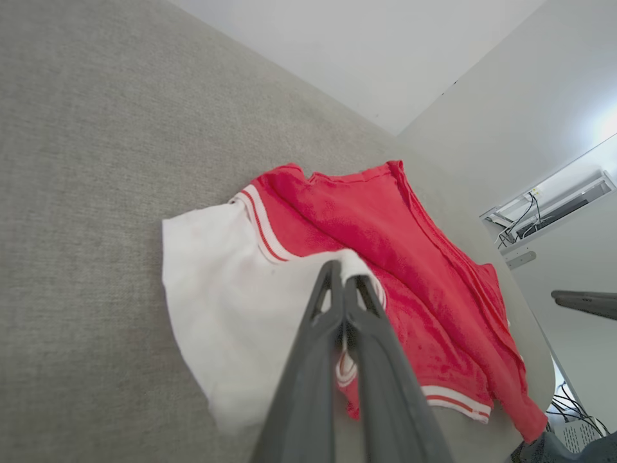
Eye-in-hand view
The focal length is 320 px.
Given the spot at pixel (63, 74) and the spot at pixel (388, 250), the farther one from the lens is the spot at pixel (388, 250).
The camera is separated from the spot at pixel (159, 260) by 165 mm.
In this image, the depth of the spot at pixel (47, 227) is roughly 145 mm.
